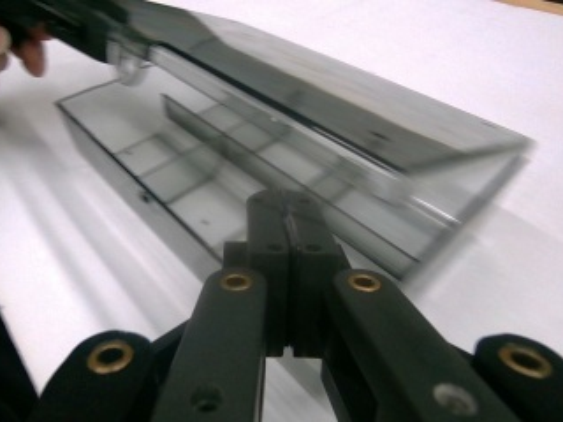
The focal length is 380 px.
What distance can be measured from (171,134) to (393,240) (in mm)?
149

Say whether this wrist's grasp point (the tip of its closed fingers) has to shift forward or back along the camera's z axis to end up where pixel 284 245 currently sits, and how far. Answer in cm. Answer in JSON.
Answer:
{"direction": "back", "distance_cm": 3.1}

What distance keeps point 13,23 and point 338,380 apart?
0.759 ft

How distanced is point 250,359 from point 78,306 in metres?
0.134

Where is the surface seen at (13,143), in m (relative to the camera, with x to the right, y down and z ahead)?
(-0.176, -0.044, 0.234)

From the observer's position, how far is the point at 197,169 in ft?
0.717

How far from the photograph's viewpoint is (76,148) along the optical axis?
0.232 metres

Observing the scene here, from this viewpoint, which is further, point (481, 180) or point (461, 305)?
point (481, 180)

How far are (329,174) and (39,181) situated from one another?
16.8cm

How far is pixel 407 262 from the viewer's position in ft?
0.581

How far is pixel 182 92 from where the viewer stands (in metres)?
0.277

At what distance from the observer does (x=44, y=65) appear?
8.40 inches

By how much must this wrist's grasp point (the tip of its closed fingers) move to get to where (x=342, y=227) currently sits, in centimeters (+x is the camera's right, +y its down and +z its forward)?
(3.1, 0.2, 7.8)

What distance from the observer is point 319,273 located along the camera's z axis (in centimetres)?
7.7

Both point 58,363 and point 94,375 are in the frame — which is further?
point 58,363

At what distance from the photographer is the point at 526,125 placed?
0.257m

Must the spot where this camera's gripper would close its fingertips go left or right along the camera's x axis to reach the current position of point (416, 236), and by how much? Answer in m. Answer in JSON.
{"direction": "right", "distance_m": 0.065}

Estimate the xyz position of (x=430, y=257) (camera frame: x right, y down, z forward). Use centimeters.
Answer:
(6.7, 2.1, 18.0)

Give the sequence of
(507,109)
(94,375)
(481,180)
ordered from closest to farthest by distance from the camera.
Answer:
(94,375)
(481,180)
(507,109)

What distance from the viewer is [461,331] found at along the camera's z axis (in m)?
0.155

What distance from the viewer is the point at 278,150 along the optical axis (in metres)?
0.233

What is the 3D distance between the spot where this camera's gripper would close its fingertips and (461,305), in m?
0.096

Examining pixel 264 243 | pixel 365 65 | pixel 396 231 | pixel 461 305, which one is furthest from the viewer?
pixel 365 65

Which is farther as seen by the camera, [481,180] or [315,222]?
[481,180]

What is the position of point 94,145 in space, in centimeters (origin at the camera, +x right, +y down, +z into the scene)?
(-10.4, -3.7, 20.3)

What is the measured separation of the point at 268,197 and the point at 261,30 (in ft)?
0.974

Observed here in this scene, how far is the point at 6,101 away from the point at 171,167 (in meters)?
0.163
